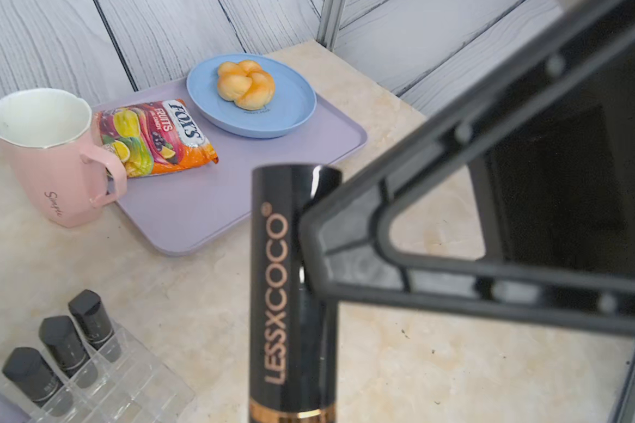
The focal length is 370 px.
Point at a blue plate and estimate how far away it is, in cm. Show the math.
Pixel: (286, 116)
Opposite edges: (188, 75), (311, 116)
Span in pixels = sqrt((311 - 188)^2 + (116 - 75)^2) = 130 px
Actual span ≈ 19.2 cm
Distance from the camera = focal length * actual span / span in pixels = 370 * 19.2 / 130 = 54.6 cm
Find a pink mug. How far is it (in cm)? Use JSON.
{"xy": [48, 163], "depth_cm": 31.9}
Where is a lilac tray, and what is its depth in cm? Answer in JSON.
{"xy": [224, 191], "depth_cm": 45.3}
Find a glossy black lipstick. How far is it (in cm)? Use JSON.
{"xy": [290, 331], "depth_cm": 7.5}
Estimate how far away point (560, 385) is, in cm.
39.5
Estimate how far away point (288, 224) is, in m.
0.073
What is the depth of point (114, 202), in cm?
41.5
